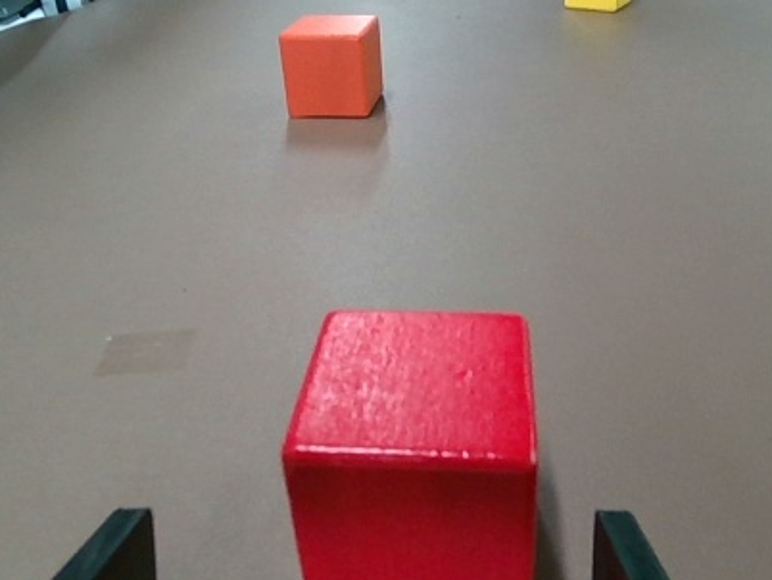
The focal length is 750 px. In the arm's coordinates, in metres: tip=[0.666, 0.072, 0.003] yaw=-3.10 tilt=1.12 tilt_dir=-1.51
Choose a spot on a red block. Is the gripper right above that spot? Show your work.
Red block: at (410, 444)
Going straight down, the gripper lands at: (376, 527)
Error right in the image ~ 0.010 m
Error up in the image ~ -0.004 m
Image right, in the arm's axes = (cos(yaw), sin(yaw)) = (cos(-3.10), sin(-3.10)) = (-0.999, -0.042)
Image up, in the arm's axes = (-sin(yaw), cos(yaw)) = (0.042, -0.999)
Move = error right * image right + error up * image up = 0.010 * (-0.999, -0.042) + (-0.004) * (0.042, -0.999) = (-0.010, 0.004) m
New position = tip + move = (0.666, 0.072) + (-0.010, 0.004) = (0.656, 0.076) m
Distance to move = sqrt((-0.010)**2 + 0.004**2) = 0.011 m
Lined up (within 0.02 m)? 0.011 < 0.02, so yes
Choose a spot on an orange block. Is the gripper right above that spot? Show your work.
Orange block: at (329, 50)
Going straight down, the gripper lands at: (376, 527)
Error right in the image ~ -0.039 m
Error up in the image ~ 0.312 m
Image right, in the arm's axes = (cos(yaw), sin(yaw)) = (cos(-3.10), sin(-3.10)) = (-0.999, -0.042)
Image up, in the arm's axes = (-sin(yaw), cos(yaw)) = (0.042, -0.999)
Move = error right * image right + error up * image up = -0.039 * (-0.999, -0.042) + 0.312 * (0.042, -0.999) = (0.052, -0.310) m
New position = tip + move = (0.666, 0.072) + (0.052, -0.310) = (0.718, -0.238) m
Distance to move = sqrt(0.052**2 + (-0.310)**2) = 0.314 m
Lined up (within 0.02 m)? 0.314 >= 0.02, so no
